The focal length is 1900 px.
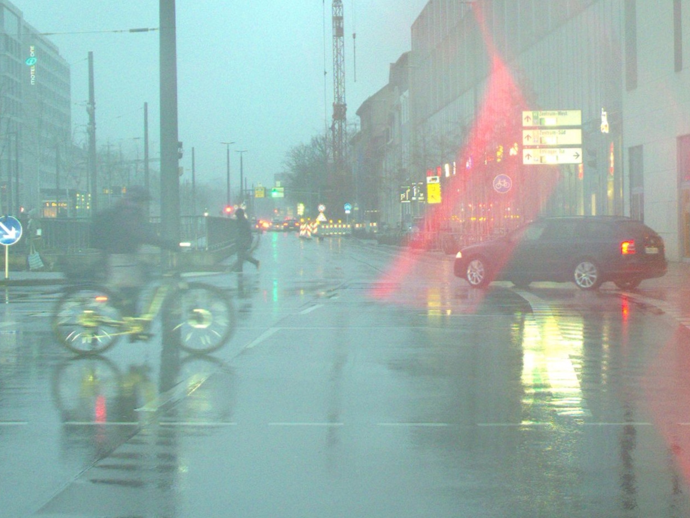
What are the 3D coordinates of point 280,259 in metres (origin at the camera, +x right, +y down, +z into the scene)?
(-1.61, 0.00, 47.73)

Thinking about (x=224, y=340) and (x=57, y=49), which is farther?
(x=57, y=49)

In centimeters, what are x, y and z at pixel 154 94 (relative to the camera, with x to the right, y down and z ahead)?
(-398, -342, 3976)

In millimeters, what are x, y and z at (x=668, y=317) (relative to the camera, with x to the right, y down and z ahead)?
(9581, 1733, 56258)

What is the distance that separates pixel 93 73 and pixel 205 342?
2172 centimetres

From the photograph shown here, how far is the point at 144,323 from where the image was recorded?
18.8 meters

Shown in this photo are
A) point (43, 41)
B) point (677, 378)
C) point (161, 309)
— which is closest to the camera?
point (161, 309)

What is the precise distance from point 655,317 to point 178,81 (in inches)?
707

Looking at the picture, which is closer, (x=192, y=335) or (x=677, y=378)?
(x=192, y=335)

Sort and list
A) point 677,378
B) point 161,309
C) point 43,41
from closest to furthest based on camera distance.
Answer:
point 161,309
point 43,41
point 677,378

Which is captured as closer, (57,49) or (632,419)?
(57,49)

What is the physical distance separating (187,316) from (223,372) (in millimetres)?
656

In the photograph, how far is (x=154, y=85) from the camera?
39753 mm

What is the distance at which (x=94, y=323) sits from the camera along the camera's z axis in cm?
1878

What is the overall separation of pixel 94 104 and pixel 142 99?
3.38 feet

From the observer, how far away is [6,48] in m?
39.3

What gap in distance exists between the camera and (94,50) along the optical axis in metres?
39.4

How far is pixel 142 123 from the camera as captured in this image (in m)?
39.8

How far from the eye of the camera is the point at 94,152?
39748mm

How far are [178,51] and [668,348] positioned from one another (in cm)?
1885

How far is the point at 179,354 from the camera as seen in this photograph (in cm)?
1884

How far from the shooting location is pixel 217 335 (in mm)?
18851

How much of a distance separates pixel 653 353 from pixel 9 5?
24.8 meters
